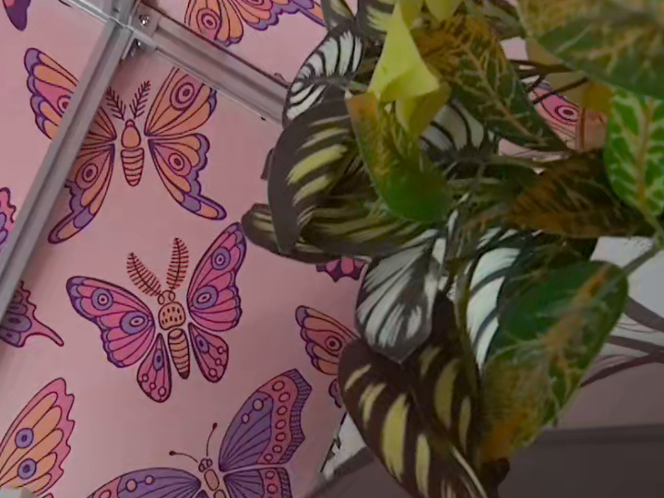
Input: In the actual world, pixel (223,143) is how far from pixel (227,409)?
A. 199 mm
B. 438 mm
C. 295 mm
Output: C
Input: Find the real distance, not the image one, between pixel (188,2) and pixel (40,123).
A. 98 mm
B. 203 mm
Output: B
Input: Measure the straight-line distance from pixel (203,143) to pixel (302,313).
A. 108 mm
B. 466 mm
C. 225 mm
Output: C
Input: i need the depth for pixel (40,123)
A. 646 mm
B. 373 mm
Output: A
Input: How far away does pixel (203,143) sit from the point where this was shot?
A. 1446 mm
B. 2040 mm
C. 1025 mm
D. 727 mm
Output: D
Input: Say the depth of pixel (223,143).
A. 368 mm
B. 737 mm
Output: B
